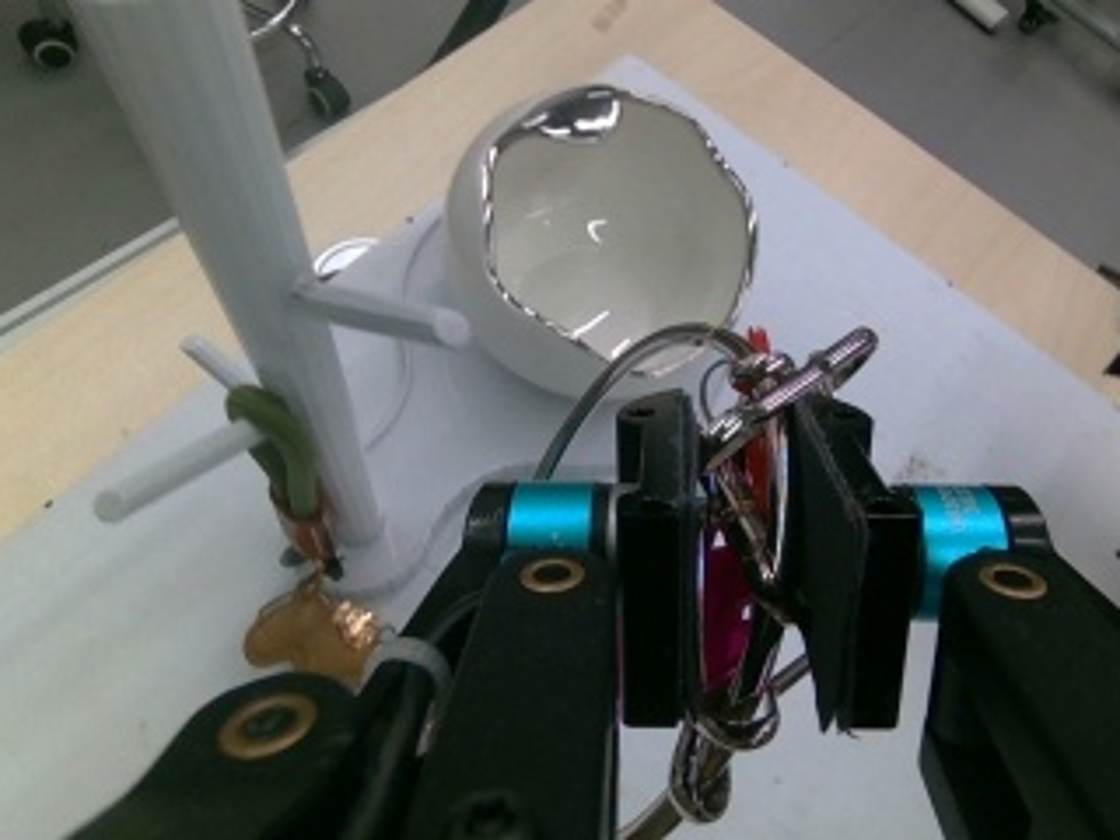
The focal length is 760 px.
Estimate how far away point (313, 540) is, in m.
0.253
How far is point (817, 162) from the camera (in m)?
0.515
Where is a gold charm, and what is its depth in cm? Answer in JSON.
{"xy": [313, 631], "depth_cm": 28.7}
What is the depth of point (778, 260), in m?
0.446
